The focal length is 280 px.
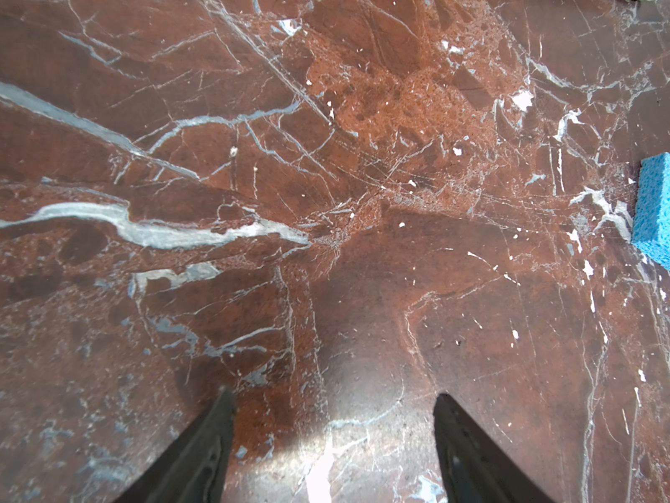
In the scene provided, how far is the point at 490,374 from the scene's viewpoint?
0.552 ft

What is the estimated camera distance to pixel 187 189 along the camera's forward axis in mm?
134

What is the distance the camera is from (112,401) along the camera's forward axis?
0.375 feet

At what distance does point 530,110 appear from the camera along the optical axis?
0.691 feet

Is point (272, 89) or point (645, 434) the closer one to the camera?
point (272, 89)

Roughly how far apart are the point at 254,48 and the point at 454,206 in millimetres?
144

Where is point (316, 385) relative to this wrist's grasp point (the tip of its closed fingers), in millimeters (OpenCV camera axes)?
(-8, 11, 44)

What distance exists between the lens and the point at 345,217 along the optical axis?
156mm

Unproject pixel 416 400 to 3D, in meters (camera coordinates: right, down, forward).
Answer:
(0.044, 0.075, 0.153)

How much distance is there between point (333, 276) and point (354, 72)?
116 mm

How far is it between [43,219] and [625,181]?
14.98 inches

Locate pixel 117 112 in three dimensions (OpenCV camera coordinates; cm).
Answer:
(-10.1, -6.0, 13.0)

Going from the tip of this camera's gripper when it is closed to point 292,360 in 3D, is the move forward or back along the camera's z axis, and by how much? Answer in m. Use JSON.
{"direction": "forward", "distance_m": 0.043}

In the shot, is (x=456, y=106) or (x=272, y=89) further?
(x=456, y=106)

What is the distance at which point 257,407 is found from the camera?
0.424ft

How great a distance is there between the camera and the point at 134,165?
0.128 meters

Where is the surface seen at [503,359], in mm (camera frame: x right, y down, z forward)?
(103, 61, 173)

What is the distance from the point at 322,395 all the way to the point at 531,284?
5.98 inches

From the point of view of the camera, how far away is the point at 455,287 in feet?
0.557

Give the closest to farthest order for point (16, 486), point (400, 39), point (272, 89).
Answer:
point (16, 486), point (272, 89), point (400, 39)

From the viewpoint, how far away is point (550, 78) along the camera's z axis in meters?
0.222

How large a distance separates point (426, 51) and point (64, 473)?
0.275 metres

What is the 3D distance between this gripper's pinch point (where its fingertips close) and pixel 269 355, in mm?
50

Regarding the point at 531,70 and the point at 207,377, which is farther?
the point at 531,70

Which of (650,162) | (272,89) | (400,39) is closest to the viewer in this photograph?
(272,89)

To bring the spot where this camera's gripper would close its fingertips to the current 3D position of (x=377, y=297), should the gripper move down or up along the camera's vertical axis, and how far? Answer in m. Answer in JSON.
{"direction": "up", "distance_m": 0.027}

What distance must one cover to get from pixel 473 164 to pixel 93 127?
0.210 metres
